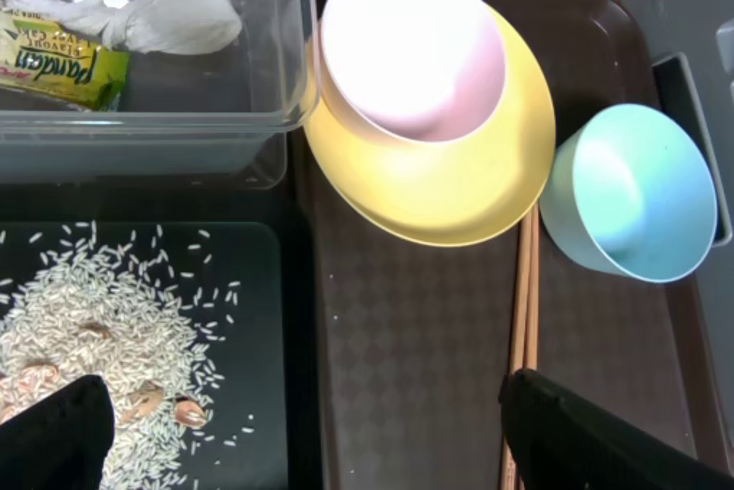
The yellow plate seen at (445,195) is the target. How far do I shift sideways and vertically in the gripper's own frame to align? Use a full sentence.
The sideways and vertical offset from the gripper's axis to the yellow plate seen at (445,195) is 9.5 cm to the right and 4.3 cm down.
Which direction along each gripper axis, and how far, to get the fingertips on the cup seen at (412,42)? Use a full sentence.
Measured from the fingertips in the gripper's frame, the cup seen at (412,42) lies 7.6 cm to the right, 4.8 cm up and 28.1 cm forward.
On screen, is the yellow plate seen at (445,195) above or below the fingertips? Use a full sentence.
In the photo, the yellow plate seen at (445,195) is above the fingertips.
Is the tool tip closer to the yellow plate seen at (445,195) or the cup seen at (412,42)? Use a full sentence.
For the yellow plate versus the cup seen at (412,42), the item nearer the tool tip is the yellow plate.
